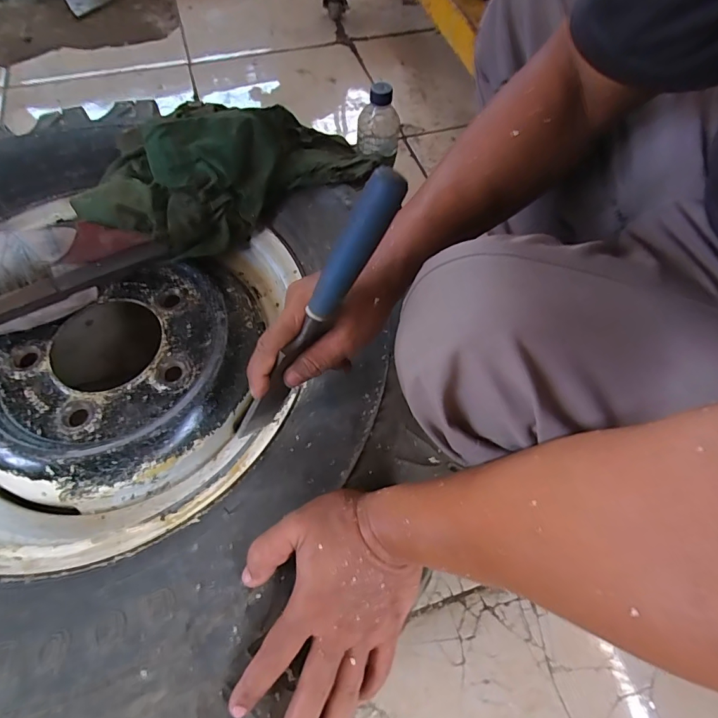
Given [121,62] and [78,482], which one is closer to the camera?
[78,482]

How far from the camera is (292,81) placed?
986 mm

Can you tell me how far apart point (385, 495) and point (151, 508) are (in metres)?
0.245

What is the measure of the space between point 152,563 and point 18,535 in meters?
0.148

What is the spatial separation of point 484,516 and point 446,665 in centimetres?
37.5

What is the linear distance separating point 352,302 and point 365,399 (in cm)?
10.4

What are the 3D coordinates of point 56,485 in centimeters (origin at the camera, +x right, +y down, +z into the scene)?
(-27.7, 11.5, 40.0)

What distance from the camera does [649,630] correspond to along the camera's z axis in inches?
5.76

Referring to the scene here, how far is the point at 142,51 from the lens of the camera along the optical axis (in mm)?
1043

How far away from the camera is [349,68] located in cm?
102.8

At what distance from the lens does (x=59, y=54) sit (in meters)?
1.034

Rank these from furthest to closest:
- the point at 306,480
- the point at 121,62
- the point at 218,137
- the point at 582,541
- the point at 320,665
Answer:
the point at 121,62 > the point at 218,137 > the point at 306,480 > the point at 320,665 > the point at 582,541

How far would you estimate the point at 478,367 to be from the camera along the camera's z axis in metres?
0.223

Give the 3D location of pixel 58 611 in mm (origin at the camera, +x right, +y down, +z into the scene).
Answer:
(-216, 181, 318)

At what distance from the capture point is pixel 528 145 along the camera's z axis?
1.045ft

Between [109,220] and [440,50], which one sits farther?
[440,50]

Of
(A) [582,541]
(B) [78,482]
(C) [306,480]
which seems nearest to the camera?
(A) [582,541]

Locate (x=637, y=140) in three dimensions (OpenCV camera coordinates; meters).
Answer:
(0.243, -0.191, 0.370)

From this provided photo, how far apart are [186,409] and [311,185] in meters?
0.293

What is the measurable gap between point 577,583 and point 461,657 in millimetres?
402

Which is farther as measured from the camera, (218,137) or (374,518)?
(218,137)

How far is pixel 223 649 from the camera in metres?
0.302

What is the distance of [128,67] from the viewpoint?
1026 millimetres
